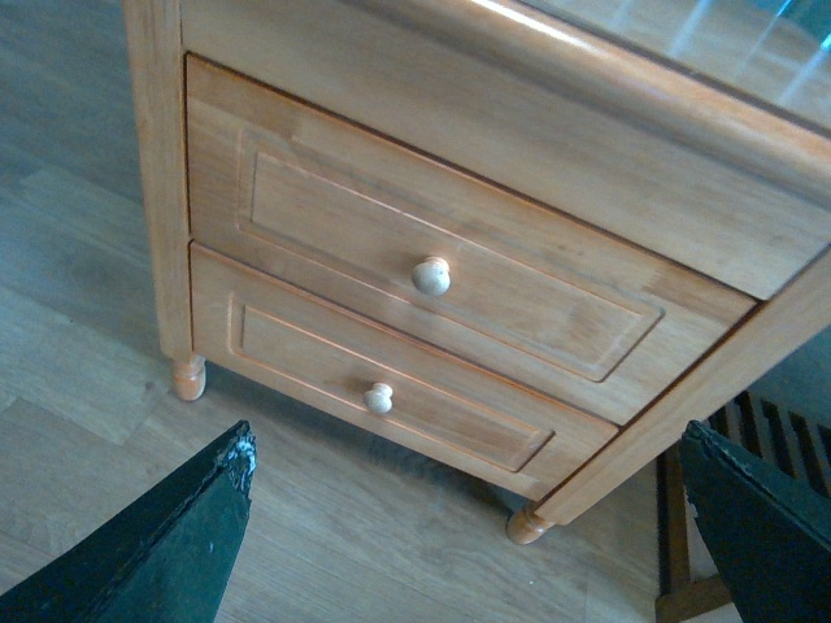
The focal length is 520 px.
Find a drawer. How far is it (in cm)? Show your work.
Position in the image: (257, 325)
Edges: (193, 298), (576, 465)
Size in the image = sqrt((576 - 193)^2 + (465 - 298)^2) = 418 px
Real size: about 36.7 cm
Distance from the camera = focal length * real size / size in the image = 520 * 36.7 / 418 = 45.7 cm
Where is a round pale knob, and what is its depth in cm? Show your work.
Position in the image: (431, 275)
Edges: (431, 257), (431, 295)
Size in the image = 295 - 257 = 38 px
Real size: about 2.5 cm
Distance from the camera = focal length * real size / size in the image = 520 * 2.5 / 38 = 34.2 cm
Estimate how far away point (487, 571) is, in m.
0.561
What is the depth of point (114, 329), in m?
0.633
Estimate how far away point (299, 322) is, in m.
0.432
